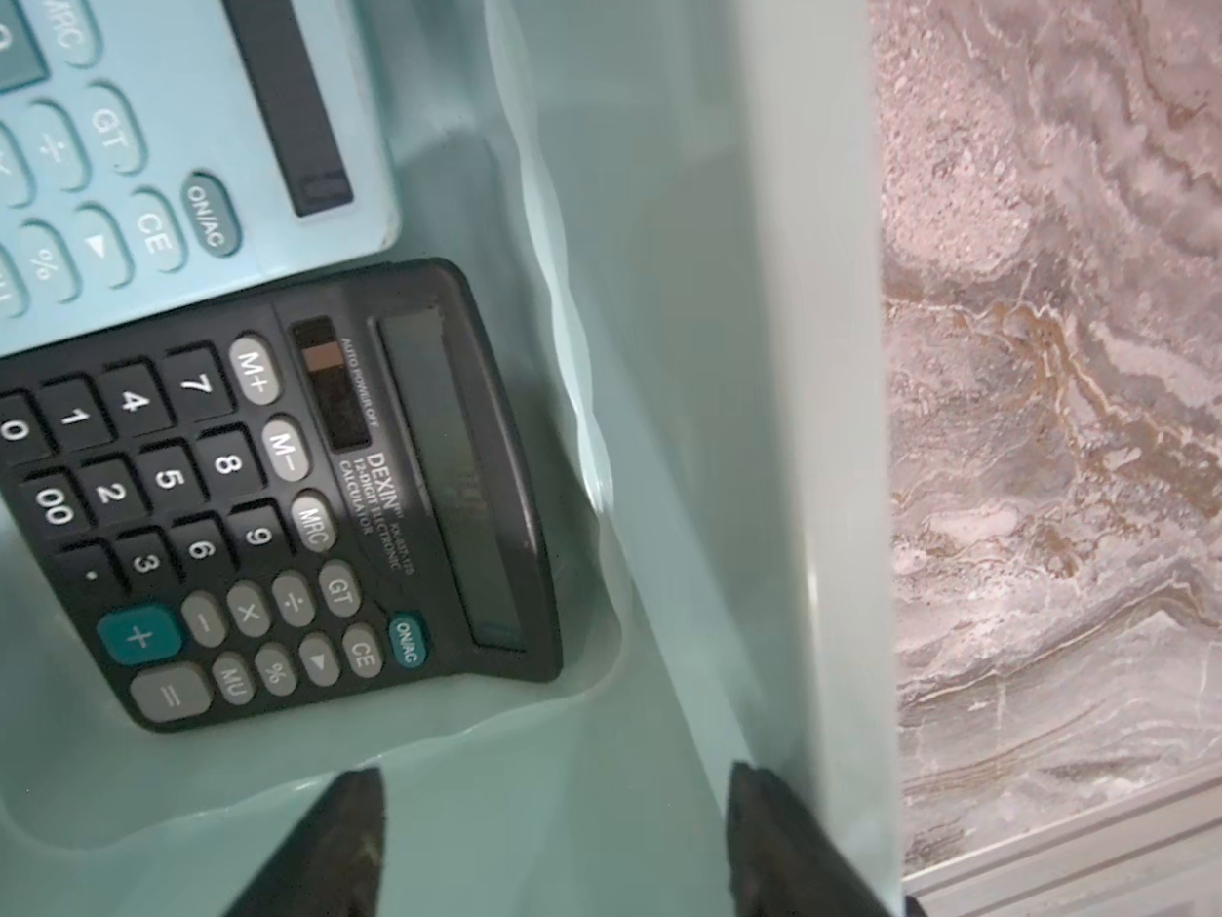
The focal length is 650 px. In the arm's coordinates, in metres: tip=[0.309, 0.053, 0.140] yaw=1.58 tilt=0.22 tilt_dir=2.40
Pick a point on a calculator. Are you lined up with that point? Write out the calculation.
Calculator: pixel (29, 62)
Spot straight below the gripper: (518, 531)
Gap right in the picture ≈ -0.102 m
Gap up in the picture ≈ 0.105 m
Picture right, in the arm's axes = (cos(yaw), sin(yaw)) = (cos(1.58), sin(1.58)) = (-0.009, 1.000)
Picture up, in the arm's axes = (-sin(yaw), cos(yaw)) = (-1.000, -0.009)
Move = gap right × picture right + gap up × picture up = -0.102 × (-0.009, 1.000) + 0.105 × (-1.000, -0.009) = (-0.104, -0.103) m
Goal = tip + move = (0.309, 0.053) + (-0.104, -0.103) = (0.205, -0.050) m
Length of the move = √((-0.104)² + (-0.103)²) = 0.146 m
Lined up (within 0.02 m)? 0.146 ≥ 0.02, so no
